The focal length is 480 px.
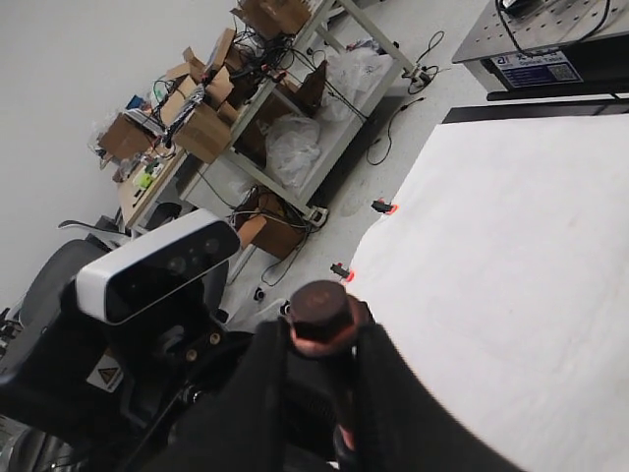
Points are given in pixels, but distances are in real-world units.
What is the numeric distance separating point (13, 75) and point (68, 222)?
1165 mm

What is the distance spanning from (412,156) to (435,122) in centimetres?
19.8

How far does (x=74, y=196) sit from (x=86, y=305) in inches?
162.92

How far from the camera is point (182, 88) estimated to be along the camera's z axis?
2.862m

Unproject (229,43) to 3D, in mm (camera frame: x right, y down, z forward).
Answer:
(-472, -922, 2595)

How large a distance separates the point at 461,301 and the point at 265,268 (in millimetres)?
2369

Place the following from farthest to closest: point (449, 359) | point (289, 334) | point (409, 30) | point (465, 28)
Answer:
point (409, 30) > point (465, 28) > point (449, 359) > point (289, 334)

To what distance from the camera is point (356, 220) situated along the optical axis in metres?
2.357

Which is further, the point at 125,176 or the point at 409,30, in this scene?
the point at 125,176

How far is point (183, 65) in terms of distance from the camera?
3.232m

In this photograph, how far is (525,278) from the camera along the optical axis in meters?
0.506

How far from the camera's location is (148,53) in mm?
4022

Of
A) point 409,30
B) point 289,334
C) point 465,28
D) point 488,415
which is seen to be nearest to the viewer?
point 289,334

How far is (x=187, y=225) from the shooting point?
0.191m

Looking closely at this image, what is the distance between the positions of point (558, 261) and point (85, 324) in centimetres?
44.3

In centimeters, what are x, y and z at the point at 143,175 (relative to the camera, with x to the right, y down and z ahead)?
(-116.5, -27.5, 325.4)

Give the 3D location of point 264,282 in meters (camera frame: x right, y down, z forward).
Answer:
(-0.305, 0.380, 2.777)

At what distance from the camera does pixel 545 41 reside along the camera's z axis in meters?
0.606

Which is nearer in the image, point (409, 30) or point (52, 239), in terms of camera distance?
point (409, 30)

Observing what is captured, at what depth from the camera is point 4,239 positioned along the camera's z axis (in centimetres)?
371.9

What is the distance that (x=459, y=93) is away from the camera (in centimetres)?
227.1

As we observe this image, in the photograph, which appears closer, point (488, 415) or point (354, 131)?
point (488, 415)

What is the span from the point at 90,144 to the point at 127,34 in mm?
940
